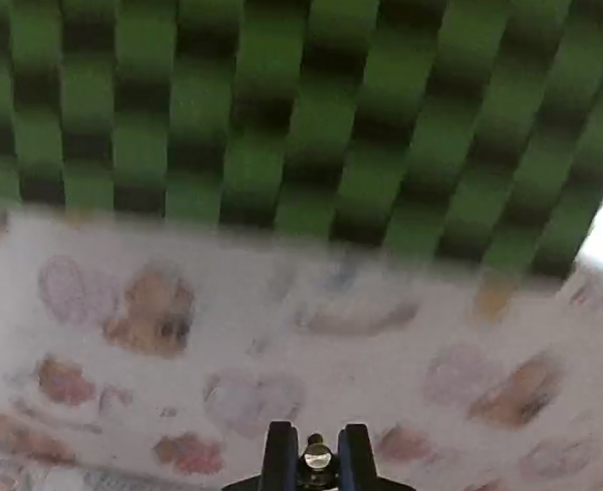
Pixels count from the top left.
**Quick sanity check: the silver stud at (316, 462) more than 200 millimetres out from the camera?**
Nope.

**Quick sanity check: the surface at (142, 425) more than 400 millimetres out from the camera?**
Nope.

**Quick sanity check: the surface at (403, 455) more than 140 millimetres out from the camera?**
Yep.

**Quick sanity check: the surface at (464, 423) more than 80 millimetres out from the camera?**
Yep.

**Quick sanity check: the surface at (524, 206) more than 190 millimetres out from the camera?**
Nope.

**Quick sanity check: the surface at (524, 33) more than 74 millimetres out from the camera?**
Yep.

